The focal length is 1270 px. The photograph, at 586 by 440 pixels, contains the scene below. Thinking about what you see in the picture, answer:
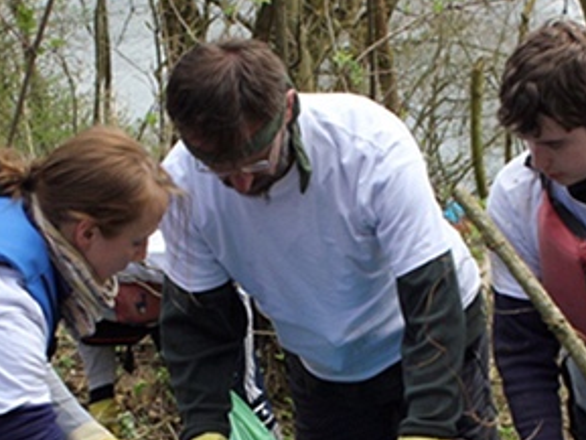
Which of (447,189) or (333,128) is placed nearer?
(333,128)

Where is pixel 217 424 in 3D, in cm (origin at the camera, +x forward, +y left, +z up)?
(265, 16, -43)

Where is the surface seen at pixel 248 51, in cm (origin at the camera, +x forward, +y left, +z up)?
(229, 8, 30)

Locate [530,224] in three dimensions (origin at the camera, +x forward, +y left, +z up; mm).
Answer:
(2460, -460, -8)

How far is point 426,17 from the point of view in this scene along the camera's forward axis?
210 inches

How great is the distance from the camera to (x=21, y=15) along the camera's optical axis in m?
3.37

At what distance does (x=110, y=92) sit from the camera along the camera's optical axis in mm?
5469

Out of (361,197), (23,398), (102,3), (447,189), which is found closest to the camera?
(23,398)

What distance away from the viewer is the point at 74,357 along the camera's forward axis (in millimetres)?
5094

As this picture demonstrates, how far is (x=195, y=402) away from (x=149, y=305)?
0.94m

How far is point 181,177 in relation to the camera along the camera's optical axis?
256cm

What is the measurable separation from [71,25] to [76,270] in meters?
5.44

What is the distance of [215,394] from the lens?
2.67m

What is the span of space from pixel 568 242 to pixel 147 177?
0.79 meters

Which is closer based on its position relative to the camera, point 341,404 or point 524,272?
point 524,272

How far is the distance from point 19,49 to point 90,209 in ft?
15.9

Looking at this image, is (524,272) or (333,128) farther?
(333,128)

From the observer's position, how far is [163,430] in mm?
4494

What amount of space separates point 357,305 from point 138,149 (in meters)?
0.58

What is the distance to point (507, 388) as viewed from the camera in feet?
8.38

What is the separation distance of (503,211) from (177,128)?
26.5 inches

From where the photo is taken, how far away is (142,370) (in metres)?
4.71

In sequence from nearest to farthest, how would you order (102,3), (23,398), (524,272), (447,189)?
(524,272)
(23,398)
(102,3)
(447,189)
